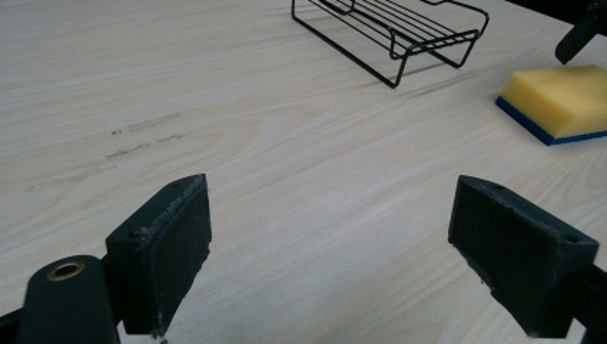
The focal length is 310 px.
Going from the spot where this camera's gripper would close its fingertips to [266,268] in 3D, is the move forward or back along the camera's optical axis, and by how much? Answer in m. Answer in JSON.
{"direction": "forward", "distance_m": 0.056}

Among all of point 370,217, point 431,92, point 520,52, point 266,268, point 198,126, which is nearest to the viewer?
point 266,268

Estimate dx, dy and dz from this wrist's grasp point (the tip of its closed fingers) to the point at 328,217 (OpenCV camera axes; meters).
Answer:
(0.006, 0.021, 0.083)

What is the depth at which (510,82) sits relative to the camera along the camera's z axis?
0.952ft

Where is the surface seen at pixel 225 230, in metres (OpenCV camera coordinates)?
(-0.046, 0.034, 0.185)

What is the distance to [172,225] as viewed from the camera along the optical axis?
7.5 centimetres

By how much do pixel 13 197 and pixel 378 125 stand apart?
0.260 metres

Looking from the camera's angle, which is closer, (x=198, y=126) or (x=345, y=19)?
(x=198, y=126)

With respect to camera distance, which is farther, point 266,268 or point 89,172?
point 89,172

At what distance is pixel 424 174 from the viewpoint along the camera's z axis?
0.760 ft

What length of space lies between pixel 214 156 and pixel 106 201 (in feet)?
0.238

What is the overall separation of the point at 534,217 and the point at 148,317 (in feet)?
0.294

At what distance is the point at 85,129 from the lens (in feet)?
0.763

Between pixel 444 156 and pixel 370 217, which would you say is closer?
pixel 370 217

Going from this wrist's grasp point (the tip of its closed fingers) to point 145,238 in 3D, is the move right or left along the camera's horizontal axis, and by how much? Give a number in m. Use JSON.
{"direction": "left", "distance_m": 0.043}

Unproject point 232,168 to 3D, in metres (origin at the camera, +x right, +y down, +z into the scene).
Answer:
(-0.050, -0.003, 0.219)

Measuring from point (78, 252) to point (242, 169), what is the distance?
0.345ft

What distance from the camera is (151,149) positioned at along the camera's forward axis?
0.224m

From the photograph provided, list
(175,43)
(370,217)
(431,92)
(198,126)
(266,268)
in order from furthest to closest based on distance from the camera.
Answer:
(175,43)
(431,92)
(198,126)
(370,217)
(266,268)

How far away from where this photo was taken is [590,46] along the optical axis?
0.435m

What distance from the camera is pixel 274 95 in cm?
28.5

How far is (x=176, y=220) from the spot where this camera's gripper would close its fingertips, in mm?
55

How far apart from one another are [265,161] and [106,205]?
10.4 centimetres

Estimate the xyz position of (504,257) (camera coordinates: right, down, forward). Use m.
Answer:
(0.050, 0.021, 0.076)

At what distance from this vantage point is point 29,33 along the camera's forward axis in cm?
32.4

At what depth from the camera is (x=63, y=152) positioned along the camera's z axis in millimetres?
215

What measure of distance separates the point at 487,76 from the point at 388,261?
0.923ft
